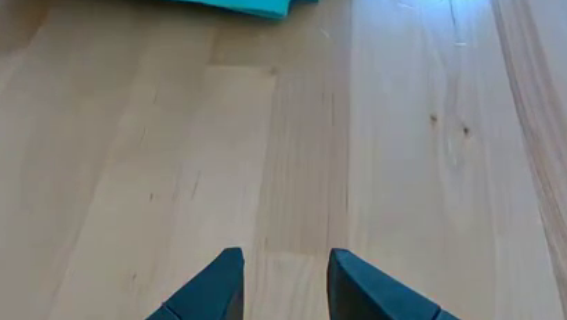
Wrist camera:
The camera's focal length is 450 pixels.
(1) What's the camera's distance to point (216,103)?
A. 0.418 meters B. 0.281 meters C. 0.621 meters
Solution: B.
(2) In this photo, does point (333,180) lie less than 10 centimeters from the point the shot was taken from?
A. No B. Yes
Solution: A.
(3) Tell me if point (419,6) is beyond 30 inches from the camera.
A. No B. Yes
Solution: A.
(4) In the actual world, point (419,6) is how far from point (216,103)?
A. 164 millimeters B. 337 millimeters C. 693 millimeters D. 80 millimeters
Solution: A.
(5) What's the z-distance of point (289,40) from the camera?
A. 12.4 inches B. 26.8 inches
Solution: A.
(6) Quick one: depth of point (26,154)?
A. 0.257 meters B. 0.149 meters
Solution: A.
